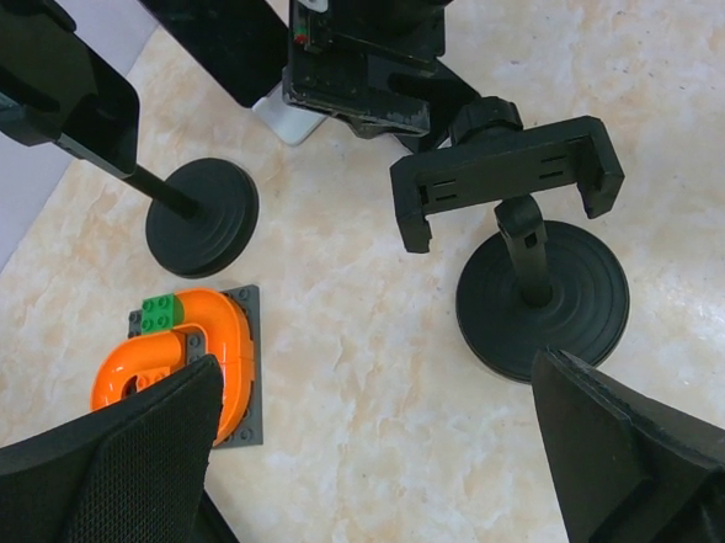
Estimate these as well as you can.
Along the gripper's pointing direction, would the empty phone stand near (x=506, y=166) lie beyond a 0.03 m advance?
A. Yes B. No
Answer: A
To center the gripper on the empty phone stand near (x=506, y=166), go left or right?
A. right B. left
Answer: A
